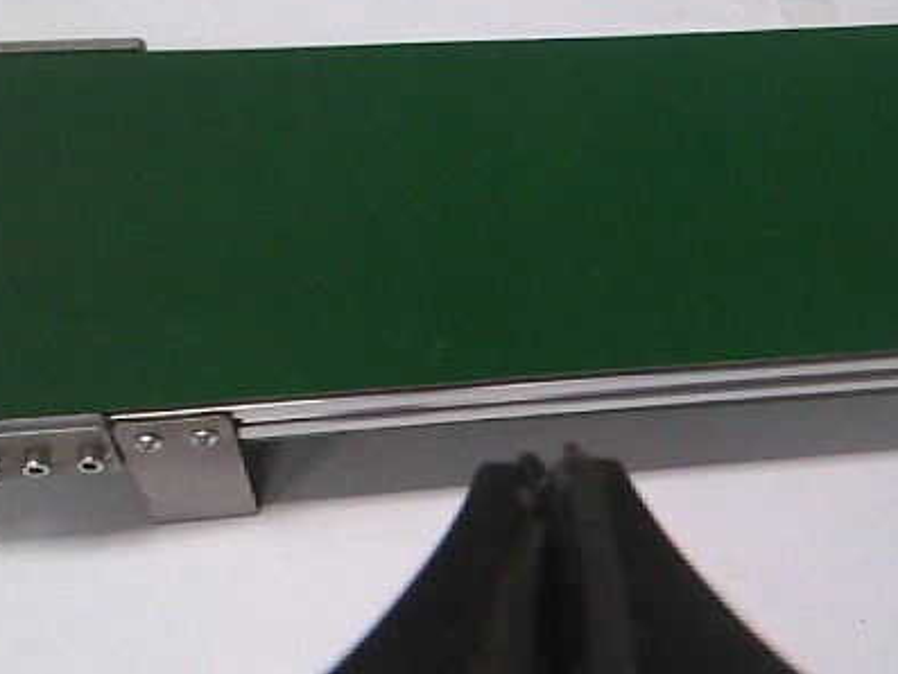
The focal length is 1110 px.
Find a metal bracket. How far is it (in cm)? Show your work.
Position in the image: (186, 460)
Endpoints: (130, 472), (243, 463)
Size in pixels = sqrt((243 - 130)**2 + (472 - 463)**2) = 113 px
Physical size ~ 3.3 cm
Depth = focal length * physical size / size in pixels = 1110 * 3.3 / 113 = 32.4 cm
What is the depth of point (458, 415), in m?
0.341
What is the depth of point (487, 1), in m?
0.533
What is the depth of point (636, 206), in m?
0.378
